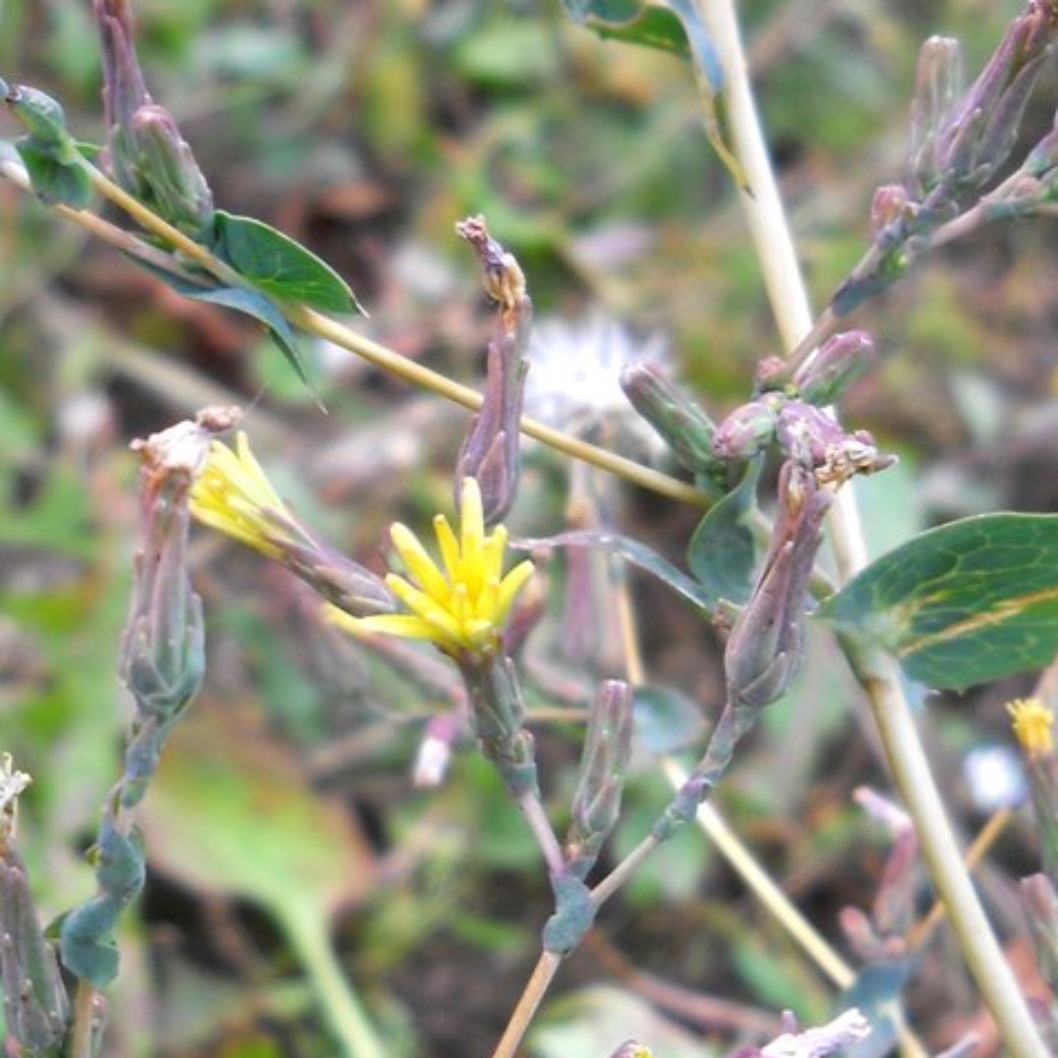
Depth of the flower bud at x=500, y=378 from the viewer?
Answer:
approximately 154 millimeters
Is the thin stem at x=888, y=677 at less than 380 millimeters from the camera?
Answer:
yes
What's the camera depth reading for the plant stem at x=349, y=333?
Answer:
approximately 160 millimeters
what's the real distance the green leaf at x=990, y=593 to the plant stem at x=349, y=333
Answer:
approximately 36 millimeters
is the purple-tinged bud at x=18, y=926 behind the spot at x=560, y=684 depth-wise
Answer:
no
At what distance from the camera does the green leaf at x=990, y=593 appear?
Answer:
approximately 158 millimeters
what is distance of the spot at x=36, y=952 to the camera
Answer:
approximately 144 millimeters
